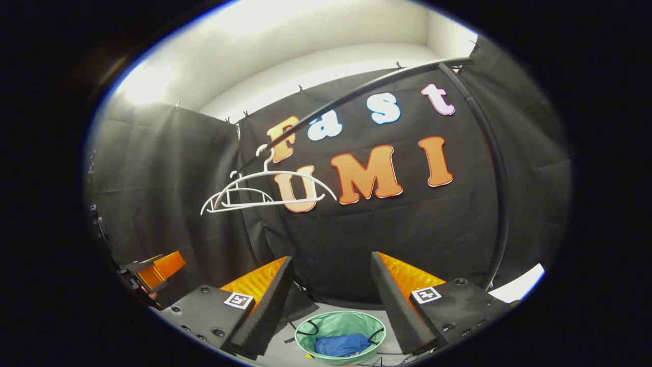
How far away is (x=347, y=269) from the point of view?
1009 millimetres

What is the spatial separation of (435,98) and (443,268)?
128.1cm

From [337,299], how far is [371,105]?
5.455 feet

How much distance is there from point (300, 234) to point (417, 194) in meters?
0.859

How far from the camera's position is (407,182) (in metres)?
0.866

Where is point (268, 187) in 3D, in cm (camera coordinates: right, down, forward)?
(-48.3, 0.0, 126.6)

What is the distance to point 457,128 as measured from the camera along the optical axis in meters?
0.704

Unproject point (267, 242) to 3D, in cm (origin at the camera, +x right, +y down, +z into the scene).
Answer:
(-50.6, 52.7, 124.4)

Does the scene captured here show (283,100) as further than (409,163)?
Yes

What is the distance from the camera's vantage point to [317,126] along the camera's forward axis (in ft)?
3.492

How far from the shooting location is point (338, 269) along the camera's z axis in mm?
1035

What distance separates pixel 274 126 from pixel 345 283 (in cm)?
148.3

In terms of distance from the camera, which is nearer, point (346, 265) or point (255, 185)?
point (346, 265)

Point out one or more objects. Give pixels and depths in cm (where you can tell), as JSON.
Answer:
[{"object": "rail", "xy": [356, 94], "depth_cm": 25.0}, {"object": "hangers", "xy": [265, 191]}, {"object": "hamper", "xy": [340, 322]}]

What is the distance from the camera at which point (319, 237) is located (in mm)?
1092

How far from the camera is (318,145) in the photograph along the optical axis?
3.512 feet

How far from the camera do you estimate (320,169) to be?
1.075 meters
